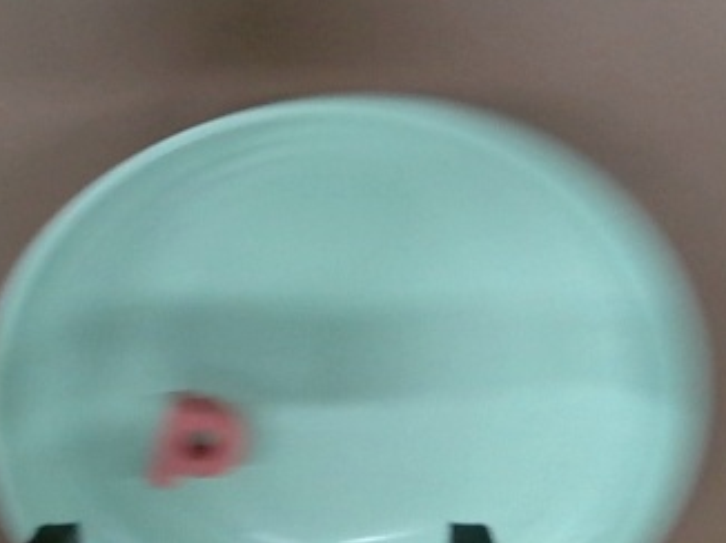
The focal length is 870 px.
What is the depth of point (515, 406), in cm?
26.0
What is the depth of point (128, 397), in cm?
25.6
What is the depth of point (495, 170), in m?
0.229
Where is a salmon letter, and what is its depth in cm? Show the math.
Location: (197, 437)
Edge pixels: (161, 434), (240, 460)
Span in pixels = √((240 - 161)² + (460 - 434)²) = 83 px
Real span ≈ 2.5 cm
Depth = focal length × real span / span in pixels = 870 × 2.5 / 83 = 26.2 cm
